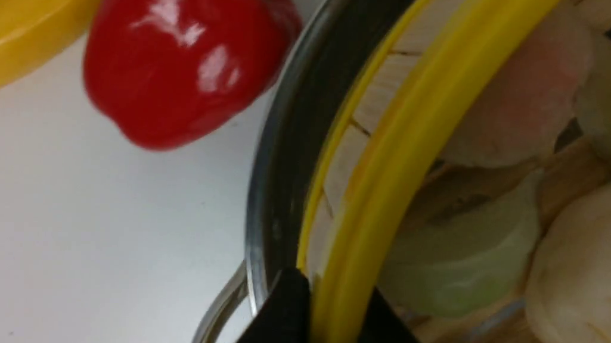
Q1. Can you tell how far the surface at [179, 8] is from the camera, in cm? Leave out the unit.
A1. 18.6

Q2. what depth is the surface at [263, 330] at
Measure in cm. Leave out the unit.
A2. 8.8

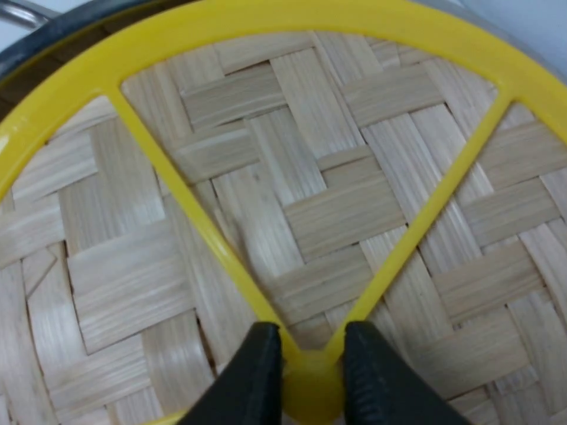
Q3. Can you tell how far the surface at [144, 192] is from the camera, in cm? Leave out the unit.
A3. 13.2

Q4. what depth is the surface at [424, 400] at
Measure in cm. Leave out the unit.
A4. 8.1

